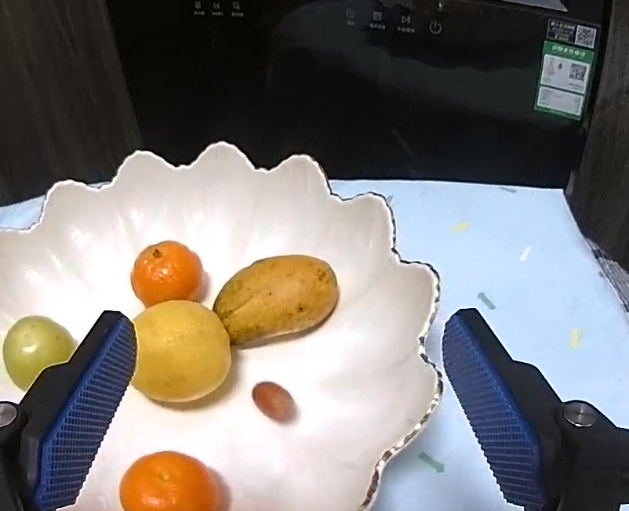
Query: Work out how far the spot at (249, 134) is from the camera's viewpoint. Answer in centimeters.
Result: Its depth is about 58.3 cm.
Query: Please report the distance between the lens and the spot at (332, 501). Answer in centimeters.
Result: About 18.1 cm from the camera.
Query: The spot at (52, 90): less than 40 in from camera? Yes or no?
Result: yes
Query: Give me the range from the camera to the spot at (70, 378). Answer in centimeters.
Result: The spot at (70, 378) sits about 8.7 cm away.
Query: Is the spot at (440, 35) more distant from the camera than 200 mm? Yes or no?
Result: yes
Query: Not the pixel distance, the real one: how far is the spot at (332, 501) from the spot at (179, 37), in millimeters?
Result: Approximately 531 mm.
